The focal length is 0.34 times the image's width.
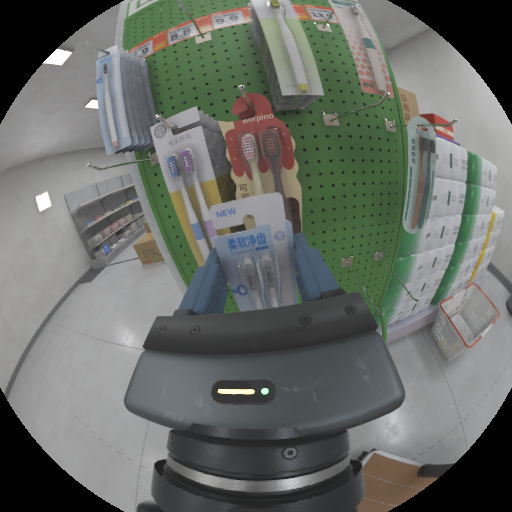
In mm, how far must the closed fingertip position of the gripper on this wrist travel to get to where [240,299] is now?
48

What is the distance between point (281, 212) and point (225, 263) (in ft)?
0.198

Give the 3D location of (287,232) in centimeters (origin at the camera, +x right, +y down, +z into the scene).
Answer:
(2.3, -1.8, 12.7)

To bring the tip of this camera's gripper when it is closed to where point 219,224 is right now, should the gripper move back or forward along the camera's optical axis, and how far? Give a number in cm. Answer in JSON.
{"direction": "back", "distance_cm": 3.2}

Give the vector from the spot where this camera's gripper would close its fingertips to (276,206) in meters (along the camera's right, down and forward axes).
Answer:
(0.012, -0.032, -0.038)

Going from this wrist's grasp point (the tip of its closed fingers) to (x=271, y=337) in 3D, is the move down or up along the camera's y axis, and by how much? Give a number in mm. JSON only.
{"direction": "down", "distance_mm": 30}

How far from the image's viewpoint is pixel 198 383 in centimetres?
4.2

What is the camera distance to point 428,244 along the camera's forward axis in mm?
402

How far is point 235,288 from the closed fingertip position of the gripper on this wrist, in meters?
0.038

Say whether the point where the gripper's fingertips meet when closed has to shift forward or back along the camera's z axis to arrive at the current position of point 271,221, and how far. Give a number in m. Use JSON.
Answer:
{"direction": "back", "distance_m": 0.032}

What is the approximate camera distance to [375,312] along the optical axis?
0.504 meters

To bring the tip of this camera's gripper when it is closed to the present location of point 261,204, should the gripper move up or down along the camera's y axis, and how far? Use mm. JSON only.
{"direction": "up", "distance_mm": 33}

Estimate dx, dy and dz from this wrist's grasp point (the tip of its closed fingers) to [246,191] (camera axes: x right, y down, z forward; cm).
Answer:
(-1.3, -7.0, 3.1)

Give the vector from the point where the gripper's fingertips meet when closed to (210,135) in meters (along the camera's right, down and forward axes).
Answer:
(-0.059, -0.147, 0.020)

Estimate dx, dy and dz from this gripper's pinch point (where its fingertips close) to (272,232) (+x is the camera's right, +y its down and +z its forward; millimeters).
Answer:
(10, -16, -27)

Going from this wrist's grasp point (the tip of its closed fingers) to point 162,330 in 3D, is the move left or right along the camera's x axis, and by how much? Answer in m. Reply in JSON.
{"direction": "left", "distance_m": 0.043}

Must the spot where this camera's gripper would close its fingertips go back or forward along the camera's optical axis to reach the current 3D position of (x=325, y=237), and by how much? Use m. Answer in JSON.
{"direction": "forward", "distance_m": 0.208}

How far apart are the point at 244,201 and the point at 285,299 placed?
0.337ft

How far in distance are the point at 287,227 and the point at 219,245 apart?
53 millimetres

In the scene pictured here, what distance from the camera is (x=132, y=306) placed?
1395 mm
